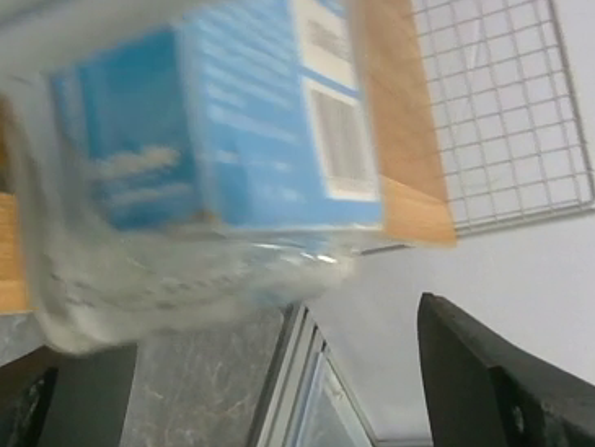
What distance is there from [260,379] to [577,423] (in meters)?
0.580

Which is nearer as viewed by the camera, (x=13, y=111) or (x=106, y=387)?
(x=13, y=111)

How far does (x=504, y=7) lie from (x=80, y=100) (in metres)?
0.289

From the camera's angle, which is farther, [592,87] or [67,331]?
[592,87]

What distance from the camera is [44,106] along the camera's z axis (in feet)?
0.262

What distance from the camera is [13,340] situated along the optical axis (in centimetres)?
37.3

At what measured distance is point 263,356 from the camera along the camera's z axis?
0.651 meters

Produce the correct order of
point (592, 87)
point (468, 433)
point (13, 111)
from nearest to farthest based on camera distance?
point (13, 111) → point (468, 433) → point (592, 87)

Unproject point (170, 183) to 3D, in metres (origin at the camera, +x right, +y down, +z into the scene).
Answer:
(-0.016, -0.005, 0.081)

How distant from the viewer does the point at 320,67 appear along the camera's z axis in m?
0.129

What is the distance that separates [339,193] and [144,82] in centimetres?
5.4

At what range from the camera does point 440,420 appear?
0.128 meters

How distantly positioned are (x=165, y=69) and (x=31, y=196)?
23mm

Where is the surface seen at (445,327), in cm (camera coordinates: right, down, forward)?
(2.9, 2.0, 12.5)

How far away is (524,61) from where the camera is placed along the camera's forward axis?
317 mm

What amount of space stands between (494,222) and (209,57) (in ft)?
0.847

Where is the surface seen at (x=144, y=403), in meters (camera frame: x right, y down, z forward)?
(-0.114, 0.134, 0.469)

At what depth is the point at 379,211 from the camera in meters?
0.147

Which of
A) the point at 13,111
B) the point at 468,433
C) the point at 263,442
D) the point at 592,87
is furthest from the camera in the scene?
the point at 263,442

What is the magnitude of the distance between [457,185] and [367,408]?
0.614 meters

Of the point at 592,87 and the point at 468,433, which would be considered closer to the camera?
the point at 468,433

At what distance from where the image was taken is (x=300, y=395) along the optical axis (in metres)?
0.711

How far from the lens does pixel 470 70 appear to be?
1.071 feet
